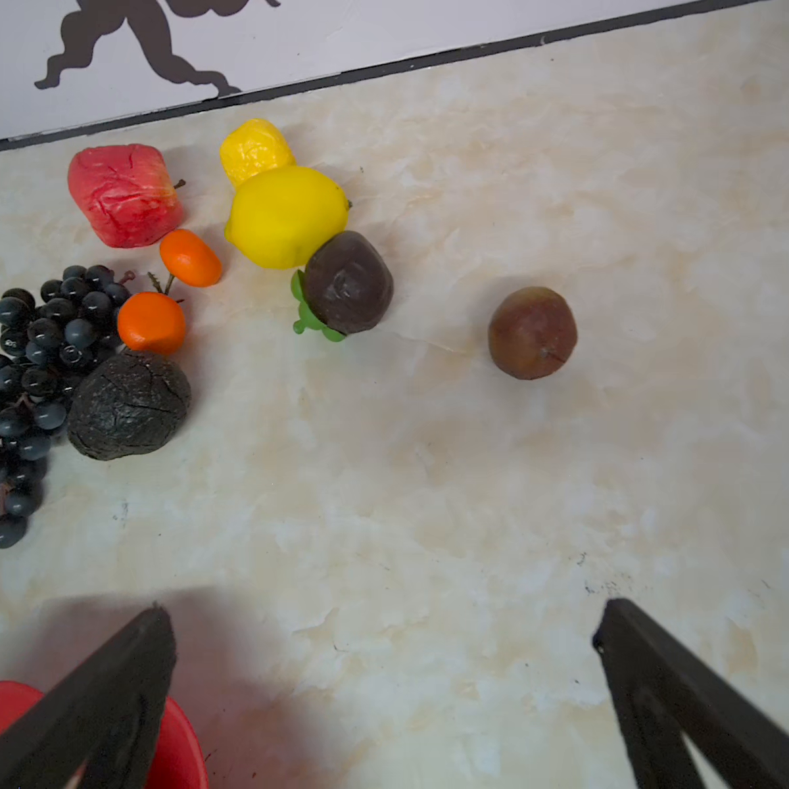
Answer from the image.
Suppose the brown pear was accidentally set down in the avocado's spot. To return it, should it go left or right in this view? right
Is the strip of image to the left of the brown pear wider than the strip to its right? yes
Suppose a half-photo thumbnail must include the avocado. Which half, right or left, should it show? left
